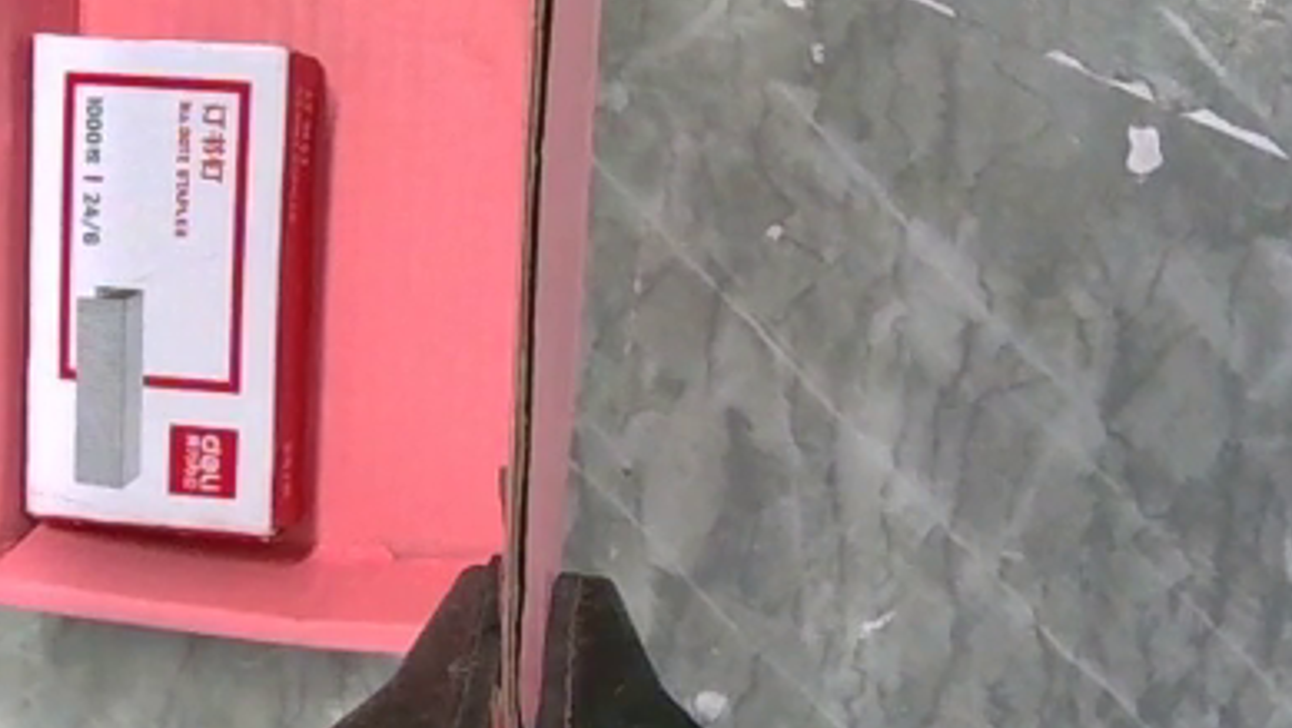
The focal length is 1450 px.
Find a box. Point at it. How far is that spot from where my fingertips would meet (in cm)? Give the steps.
Where the fingertips would meet: pixel (545, 613), depth ≈ 14.9 cm
Box: pixel (167, 121), depth ≈ 19.8 cm
Ahead = object depth - fingertip depth = 19.8 - 14.9 = 4.9 cm
Right of the fingertips ≈ -5.4 cm
Down from the fingertips ≈ -6.1 cm
Distance = sqrt(ahead^2 + right^2 + down^2) = sqrt(4.9^2 + (-5.4)^2 + (-6.1)^2) = 9.5 cm
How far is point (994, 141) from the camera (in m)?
0.228
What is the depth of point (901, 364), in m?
0.229
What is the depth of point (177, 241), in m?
0.200
